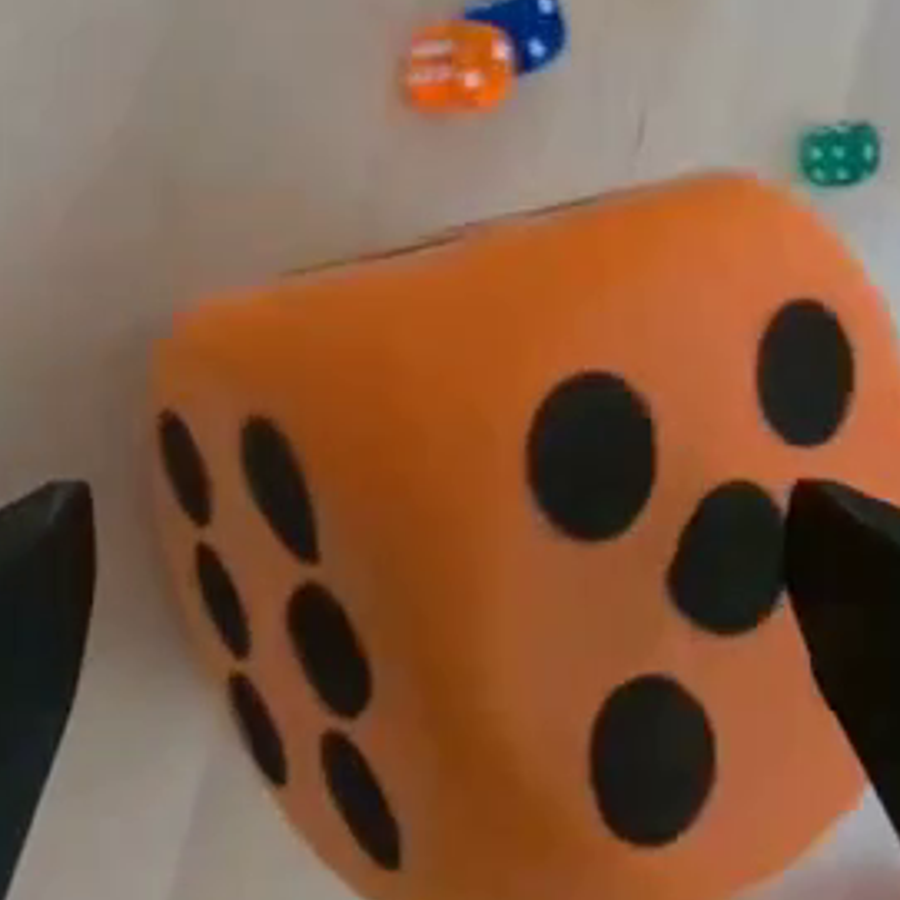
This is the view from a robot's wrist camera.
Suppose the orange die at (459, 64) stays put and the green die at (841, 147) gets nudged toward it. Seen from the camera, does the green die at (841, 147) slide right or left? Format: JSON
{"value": "left"}

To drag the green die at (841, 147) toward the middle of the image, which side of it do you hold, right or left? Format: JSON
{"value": "left"}

